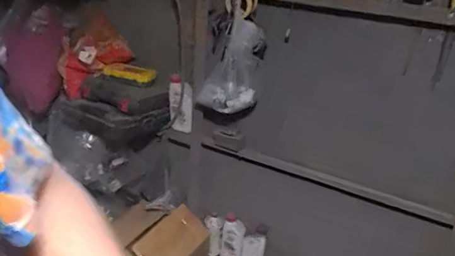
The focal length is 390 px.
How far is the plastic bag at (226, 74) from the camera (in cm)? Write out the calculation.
Edge pixels: (261, 27), (218, 111)
Physical size ≈ 33.4 cm
Size in pixels = √((261 - 218)² + (111 - 27)²) = 94 px
Depth = focal length · physical size / size in pixels = 390 · 33.4 / 94 = 138.6 cm
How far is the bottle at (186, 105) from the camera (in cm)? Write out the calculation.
Edge pixels: (178, 74), (180, 131)
Physical size ≈ 22.9 cm
Size in pixels = √((180 - 178)² + (131 - 74)²) = 57 px
Depth = focal length · physical size / size in pixels = 390 · 22.9 / 57 = 156.7 cm
